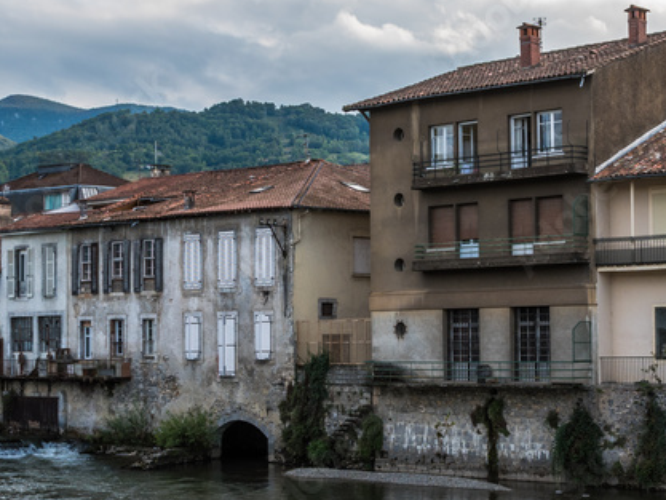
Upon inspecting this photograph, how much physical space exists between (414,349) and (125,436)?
12.5m

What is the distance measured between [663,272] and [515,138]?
655 centimetres

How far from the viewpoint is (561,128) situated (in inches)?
1522

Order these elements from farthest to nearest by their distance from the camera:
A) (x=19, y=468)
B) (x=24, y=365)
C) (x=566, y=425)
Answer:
1. (x=24, y=365)
2. (x=19, y=468)
3. (x=566, y=425)

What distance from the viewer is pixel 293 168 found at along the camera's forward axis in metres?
50.3

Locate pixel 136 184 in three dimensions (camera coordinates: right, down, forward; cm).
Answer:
(-863, -290, 5745)

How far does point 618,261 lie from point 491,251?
14.8 feet

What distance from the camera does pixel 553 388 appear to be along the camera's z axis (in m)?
37.1

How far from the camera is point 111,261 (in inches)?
2033

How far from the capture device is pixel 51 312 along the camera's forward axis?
54.8m

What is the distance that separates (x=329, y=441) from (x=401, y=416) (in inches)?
117

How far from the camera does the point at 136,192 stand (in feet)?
182

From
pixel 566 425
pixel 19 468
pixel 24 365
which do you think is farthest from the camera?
pixel 24 365

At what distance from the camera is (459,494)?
36223 mm

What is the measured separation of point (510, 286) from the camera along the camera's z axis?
39503mm

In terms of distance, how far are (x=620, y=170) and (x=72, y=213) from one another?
2714 centimetres

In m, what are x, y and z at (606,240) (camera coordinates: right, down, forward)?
(8.05, -0.28, 37.32)

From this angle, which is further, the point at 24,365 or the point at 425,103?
the point at 24,365

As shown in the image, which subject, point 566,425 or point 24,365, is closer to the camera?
point 566,425

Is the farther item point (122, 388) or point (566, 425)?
point (122, 388)

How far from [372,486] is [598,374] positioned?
24.8 ft

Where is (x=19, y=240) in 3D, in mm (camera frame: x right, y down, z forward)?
(-13453, -424, 56532)

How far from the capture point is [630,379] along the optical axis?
36.9 meters
